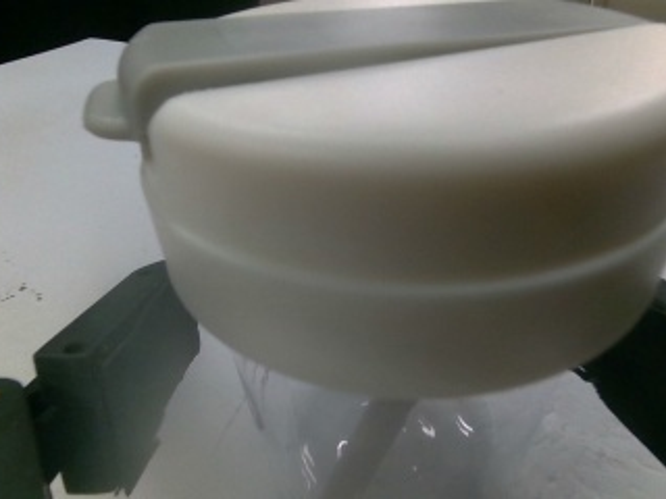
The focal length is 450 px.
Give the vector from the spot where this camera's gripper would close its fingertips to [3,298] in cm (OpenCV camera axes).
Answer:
(-15.4, 1.5, 8.5)

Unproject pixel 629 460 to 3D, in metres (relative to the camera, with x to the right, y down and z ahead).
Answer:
(0.088, 0.062, 0.131)

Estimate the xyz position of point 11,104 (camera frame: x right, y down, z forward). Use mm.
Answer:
(-277, -125, 393)

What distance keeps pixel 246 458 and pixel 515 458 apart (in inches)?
3.15

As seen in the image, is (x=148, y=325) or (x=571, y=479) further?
(x=571, y=479)

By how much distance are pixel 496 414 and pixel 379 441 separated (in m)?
0.039

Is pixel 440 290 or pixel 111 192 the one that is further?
pixel 111 192

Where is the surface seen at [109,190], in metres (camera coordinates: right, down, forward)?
(-0.132, -0.035, 0.269)

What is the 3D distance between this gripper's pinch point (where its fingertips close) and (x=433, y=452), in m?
0.062

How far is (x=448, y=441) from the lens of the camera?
13.7 centimetres

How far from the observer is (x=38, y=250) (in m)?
0.223

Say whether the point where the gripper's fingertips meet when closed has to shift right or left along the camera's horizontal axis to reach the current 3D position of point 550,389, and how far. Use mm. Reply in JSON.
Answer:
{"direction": "right", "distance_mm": 62}

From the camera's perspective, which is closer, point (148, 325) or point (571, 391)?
point (148, 325)

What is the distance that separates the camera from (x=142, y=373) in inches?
2.75

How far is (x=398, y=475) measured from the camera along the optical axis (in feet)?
0.427

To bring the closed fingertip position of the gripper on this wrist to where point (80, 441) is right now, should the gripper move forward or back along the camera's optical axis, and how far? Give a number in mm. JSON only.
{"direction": "back", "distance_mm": 54}

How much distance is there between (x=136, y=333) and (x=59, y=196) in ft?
0.789

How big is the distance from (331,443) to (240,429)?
30 mm

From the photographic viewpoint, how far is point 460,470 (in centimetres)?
13.0

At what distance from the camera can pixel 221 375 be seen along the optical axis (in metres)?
0.160

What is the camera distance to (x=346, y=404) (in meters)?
0.149

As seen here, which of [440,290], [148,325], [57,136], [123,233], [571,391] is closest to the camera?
[440,290]

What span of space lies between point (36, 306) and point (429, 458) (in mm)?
169

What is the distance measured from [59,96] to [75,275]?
0.919 ft

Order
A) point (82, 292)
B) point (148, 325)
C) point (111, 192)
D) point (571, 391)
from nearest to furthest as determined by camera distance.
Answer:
point (148, 325)
point (571, 391)
point (82, 292)
point (111, 192)

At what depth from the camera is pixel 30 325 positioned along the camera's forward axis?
18.4cm

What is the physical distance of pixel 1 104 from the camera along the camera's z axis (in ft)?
1.293
